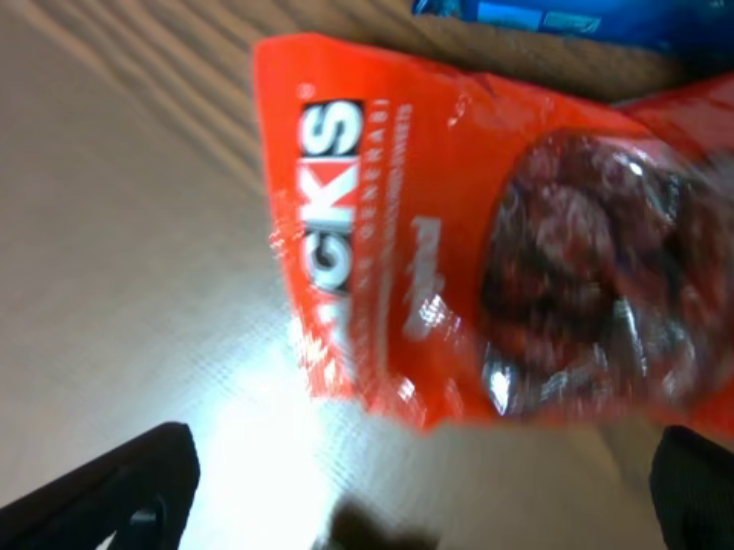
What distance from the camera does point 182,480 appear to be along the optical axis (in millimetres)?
97

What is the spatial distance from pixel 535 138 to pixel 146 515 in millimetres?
113

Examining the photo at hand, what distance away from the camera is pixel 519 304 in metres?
0.12

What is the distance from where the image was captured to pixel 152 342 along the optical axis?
18.3 cm

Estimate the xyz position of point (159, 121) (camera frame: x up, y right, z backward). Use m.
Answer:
(0.052, -0.070, -0.177)

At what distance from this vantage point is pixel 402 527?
6.74 inches

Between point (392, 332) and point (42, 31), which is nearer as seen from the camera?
point (392, 332)

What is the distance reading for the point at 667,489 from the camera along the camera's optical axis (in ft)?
0.28

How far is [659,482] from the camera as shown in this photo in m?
0.09

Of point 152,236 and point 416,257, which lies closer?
point 416,257

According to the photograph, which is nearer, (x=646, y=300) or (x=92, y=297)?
(x=646, y=300)

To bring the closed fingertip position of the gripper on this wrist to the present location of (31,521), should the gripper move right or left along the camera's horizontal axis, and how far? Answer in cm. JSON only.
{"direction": "left", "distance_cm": 4.9}

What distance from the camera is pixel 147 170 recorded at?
0.18 metres

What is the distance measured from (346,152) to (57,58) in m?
0.12

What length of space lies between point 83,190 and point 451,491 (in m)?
0.17

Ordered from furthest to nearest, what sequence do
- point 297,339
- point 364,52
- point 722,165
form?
1. point 297,339
2. point 364,52
3. point 722,165

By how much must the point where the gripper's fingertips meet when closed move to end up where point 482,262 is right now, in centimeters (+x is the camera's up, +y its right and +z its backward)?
(3.7, 1.9, -2.5)

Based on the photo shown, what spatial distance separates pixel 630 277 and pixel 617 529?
0.319ft

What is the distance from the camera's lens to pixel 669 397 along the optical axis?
118 millimetres

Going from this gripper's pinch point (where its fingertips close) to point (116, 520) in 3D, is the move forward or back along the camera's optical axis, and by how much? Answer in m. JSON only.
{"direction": "back", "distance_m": 0.017}

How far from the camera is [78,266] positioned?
0.19 meters

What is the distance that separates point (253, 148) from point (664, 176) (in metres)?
0.13

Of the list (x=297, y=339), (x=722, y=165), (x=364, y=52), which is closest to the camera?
(x=722, y=165)

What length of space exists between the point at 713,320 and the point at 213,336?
0.15 meters

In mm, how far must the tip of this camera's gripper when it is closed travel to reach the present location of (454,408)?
33

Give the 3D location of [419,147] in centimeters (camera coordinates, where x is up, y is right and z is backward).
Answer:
(3.2, 1.4, -12.5)

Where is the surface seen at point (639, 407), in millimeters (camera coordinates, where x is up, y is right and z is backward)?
(-34, 70, -120)
